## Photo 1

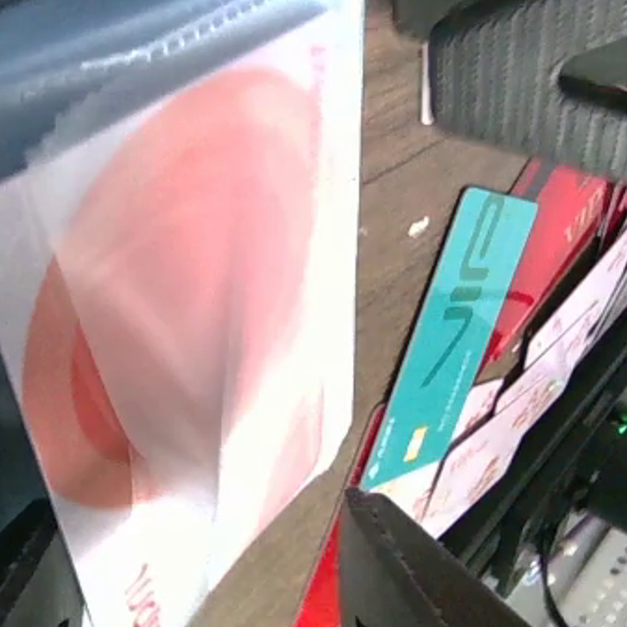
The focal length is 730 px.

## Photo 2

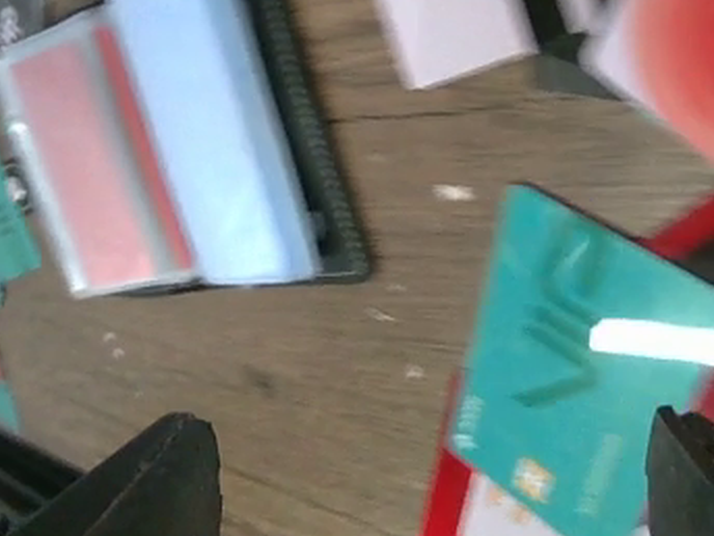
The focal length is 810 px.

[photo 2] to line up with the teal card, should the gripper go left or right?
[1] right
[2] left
[1]
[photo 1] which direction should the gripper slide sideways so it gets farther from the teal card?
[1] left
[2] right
[1]
